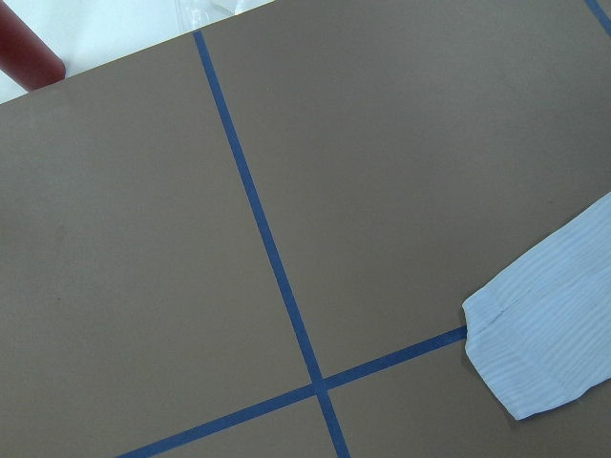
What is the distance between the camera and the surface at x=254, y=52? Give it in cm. Close to 48.3 centimetres.
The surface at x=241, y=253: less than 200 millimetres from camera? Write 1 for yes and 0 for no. 0
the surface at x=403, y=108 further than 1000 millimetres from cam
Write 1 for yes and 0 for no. 0
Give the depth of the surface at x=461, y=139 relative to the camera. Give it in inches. The camera is 17.1 inches from the surface at x=461, y=139.
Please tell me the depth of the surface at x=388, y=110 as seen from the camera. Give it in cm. Depth: 45.0 centimetres.
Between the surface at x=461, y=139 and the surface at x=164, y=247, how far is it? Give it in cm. My estimate is 30.9 centimetres.
